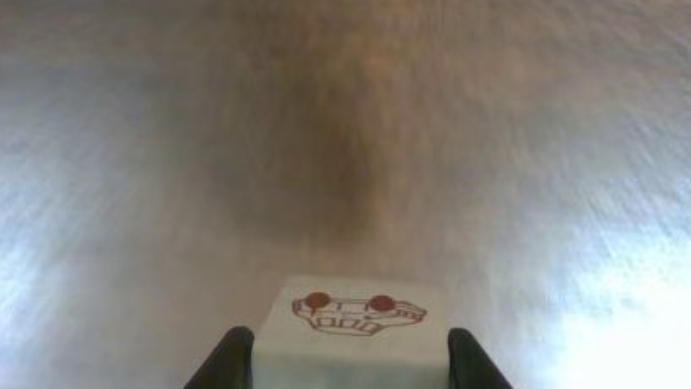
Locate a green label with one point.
The camera can't see the green label from here.

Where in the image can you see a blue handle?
The camera can't see the blue handle from here.

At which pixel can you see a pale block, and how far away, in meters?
column 350, row 360, 0.083 metres

